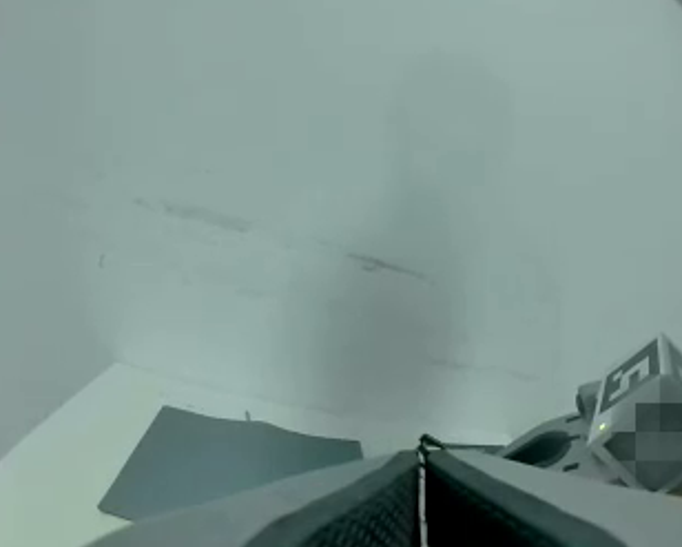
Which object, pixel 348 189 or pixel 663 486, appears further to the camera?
pixel 348 189

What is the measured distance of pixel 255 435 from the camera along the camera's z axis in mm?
477

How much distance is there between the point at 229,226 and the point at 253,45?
318 mm

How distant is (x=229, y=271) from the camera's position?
57.1 centimetres

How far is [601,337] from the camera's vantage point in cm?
64.2

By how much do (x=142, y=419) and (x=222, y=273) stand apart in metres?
0.26

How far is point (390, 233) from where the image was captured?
582mm

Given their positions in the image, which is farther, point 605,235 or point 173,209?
point 605,235

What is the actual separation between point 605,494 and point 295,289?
54.7 centimetres

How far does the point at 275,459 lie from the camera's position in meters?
0.43

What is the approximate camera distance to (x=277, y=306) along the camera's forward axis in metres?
0.58

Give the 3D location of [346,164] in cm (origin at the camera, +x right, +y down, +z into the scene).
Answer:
(0.6, -18.6, 56.5)

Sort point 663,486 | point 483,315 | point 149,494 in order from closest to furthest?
point 663,486 < point 149,494 < point 483,315

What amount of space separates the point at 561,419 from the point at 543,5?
84.5 cm

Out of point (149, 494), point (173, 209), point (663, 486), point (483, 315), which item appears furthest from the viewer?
point (483, 315)

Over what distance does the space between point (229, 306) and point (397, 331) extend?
0.30 metres

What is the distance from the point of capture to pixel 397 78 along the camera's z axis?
1.816ft

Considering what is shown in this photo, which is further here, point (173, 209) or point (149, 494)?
point (173, 209)

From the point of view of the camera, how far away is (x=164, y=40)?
0.52 meters

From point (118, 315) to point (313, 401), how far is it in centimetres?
38.2

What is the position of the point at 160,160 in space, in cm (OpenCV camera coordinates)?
(-30.9, -18.9, 54.5)

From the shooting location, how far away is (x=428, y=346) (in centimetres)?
60.6

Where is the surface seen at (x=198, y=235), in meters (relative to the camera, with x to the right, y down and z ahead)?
(-0.241, -0.063, 0.562)
